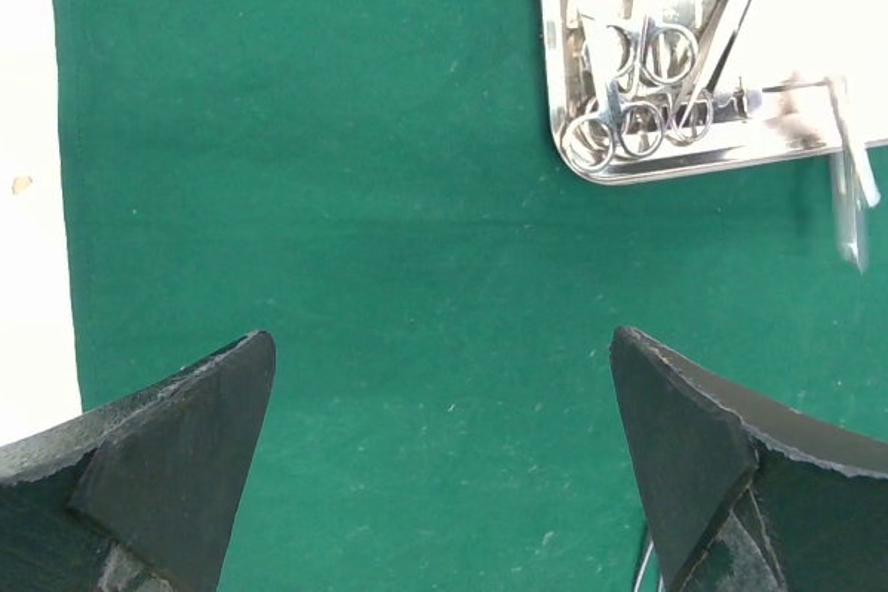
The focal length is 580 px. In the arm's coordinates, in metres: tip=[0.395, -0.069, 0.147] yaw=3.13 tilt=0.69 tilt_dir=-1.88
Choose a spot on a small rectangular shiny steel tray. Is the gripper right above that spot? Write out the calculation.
Small rectangular shiny steel tray: at (842, 5)
Spot straight below the gripper: (388, 241)
Gap right in the picture: about 0.246 m
Gap up in the picture: about 0.120 m
Picture right, in the arm's axes = (cos(yaw), sin(yaw)) = (cos(3.13), sin(3.13)) = (-1.000, 0.012)
Picture up, in the arm's axes = (-sin(yaw), cos(yaw)) = (-0.012, -1.000)
Move = gap right * picture right + gap up * picture up = 0.246 * (-1.000, 0.012) + 0.120 * (-0.012, -1.000) = (-0.247, -0.117) m
Goal = tip + move = (0.395, -0.069) + (-0.247, -0.117) = (0.148, -0.186) m
Distance to move = sqrt((-0.247)^2 + (-0.117)^2) = 0.273 m
Lined up (within 0.02 m)? 0.273 >= 0.02, so no
